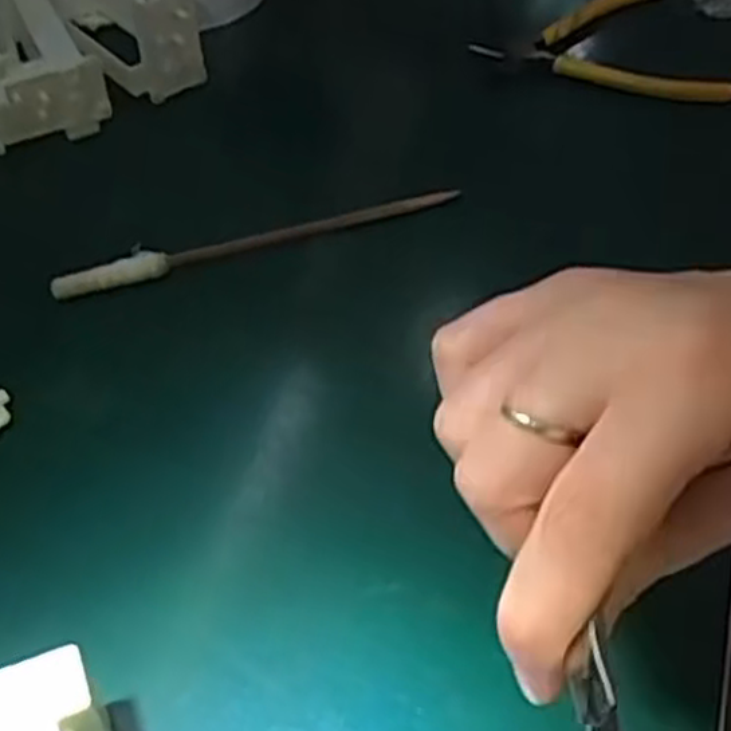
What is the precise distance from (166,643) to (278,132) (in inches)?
22.14

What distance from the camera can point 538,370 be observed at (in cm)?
23.3

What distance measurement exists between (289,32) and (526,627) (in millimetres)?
636

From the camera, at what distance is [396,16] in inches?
29.14

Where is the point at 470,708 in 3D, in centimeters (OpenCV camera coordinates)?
(3.5, 11.7, 34.6)

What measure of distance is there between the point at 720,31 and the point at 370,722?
1.663ft

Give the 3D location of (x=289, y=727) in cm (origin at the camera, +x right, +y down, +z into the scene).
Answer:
(-2.6, 12.4, 34.4)

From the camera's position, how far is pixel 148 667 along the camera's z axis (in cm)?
35.9

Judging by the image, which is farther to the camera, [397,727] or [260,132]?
[260,132]

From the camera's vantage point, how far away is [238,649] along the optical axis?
1.193 ft

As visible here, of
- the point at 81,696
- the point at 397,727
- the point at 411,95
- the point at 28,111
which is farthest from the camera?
the point at 411,95

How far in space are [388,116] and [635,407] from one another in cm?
65.1

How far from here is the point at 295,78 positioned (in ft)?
2.63

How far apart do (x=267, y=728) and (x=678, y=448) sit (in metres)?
0.20

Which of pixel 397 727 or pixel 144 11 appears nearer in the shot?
pixel 397 727

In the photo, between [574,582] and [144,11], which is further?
[144,11]

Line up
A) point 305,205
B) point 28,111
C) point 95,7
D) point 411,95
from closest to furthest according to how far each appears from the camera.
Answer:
point 28,111 < point 95,7 < point 411,95 < point 305,205

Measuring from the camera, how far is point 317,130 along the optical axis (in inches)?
33.09

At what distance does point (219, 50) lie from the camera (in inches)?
30.61

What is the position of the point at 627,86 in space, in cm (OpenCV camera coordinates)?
(15.1, -16.1, 58.4)

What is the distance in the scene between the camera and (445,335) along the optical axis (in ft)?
0.88

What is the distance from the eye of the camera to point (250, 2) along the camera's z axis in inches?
26.05

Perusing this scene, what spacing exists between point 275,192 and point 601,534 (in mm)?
704
